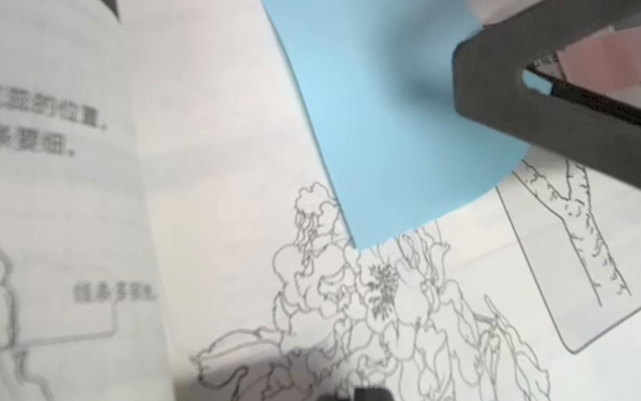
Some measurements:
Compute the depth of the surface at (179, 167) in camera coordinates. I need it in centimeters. 11.0 centimeters.
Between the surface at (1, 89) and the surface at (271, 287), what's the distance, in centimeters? 5.9 centimeters.
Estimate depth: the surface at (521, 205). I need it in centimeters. 14.4 centimeters.
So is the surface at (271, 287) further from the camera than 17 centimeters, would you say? No.
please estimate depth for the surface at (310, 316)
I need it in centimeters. 11.3 centimeters.
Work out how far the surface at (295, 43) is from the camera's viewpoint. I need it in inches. 5.1 inches.
